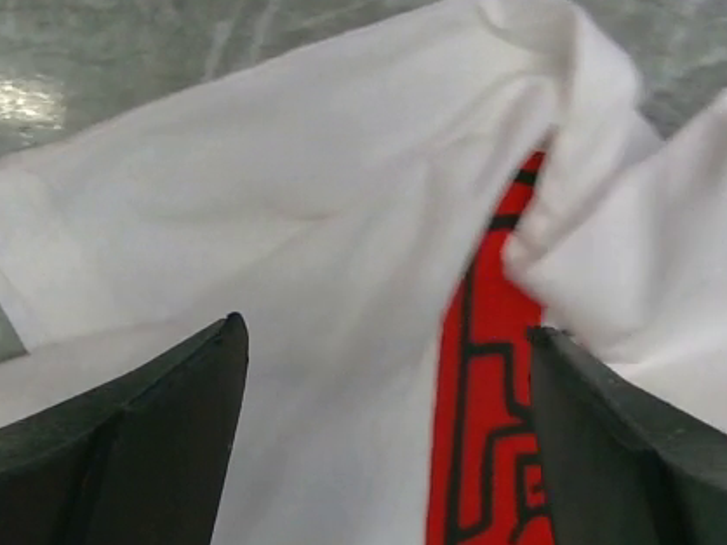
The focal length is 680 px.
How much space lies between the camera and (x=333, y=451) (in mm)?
280

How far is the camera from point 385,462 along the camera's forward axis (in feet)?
0.951

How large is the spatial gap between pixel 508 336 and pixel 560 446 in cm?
19.8

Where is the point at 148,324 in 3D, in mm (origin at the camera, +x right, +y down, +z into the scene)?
(-76, 18, 248)

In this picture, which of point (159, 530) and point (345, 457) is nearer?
point (159, 530)

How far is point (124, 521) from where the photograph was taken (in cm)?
9.2

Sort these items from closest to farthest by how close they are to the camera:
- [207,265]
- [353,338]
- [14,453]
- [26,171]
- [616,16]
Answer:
[14,453] < [26,171] < [207,265] < [353,338] < [616,16]

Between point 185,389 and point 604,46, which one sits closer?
point 185,389

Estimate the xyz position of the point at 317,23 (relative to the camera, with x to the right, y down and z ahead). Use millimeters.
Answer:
(-18, -97, 264)

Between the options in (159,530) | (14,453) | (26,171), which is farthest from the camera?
(26,171)

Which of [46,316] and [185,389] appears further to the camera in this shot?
[46,316]

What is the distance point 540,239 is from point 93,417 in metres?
0.240

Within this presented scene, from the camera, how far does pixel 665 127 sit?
34.5 cm

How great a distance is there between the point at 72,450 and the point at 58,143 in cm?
17.4

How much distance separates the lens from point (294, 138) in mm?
263

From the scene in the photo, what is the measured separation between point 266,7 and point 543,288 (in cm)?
16.7

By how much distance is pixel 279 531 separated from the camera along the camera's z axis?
273 mm

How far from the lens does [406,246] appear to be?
0.284 metres

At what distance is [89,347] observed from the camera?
9.48 inches

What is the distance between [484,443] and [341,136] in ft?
0.499

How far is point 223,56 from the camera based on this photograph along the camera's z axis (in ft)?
0.825

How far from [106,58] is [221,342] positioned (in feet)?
0.481

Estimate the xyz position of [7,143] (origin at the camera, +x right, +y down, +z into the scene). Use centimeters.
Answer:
(-11.4, -4.2, 22.6)
